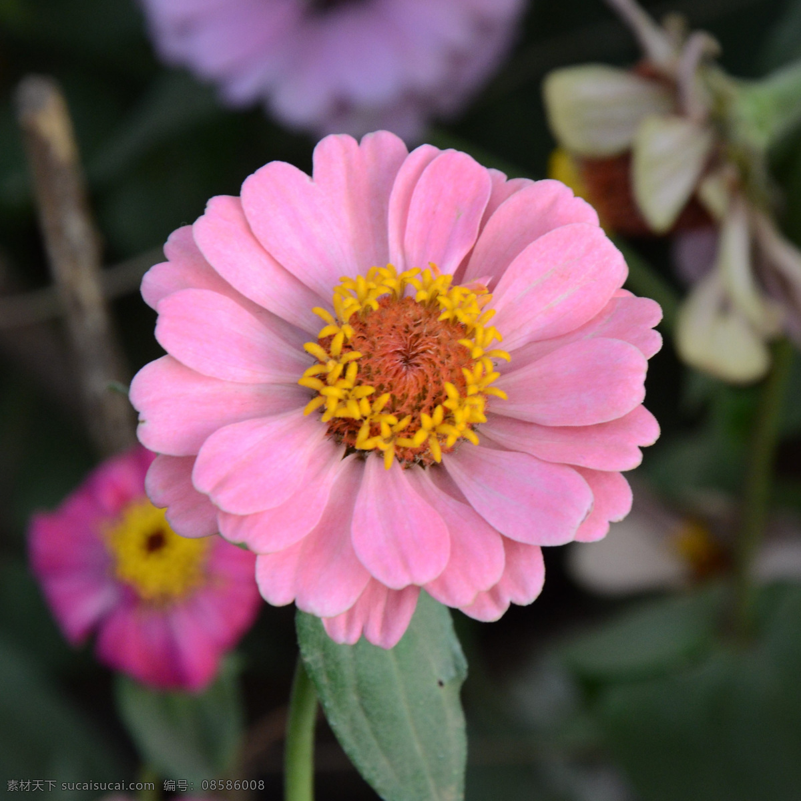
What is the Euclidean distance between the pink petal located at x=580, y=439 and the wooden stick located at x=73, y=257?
~12.7 cm.
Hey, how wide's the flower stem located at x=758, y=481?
~0.5 cm.
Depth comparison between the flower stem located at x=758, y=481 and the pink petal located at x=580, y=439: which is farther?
The flower stem.
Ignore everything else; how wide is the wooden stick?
~0.9 cm.
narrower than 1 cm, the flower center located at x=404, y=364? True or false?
False.
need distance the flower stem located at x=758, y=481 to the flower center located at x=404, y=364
~10.8 cm.
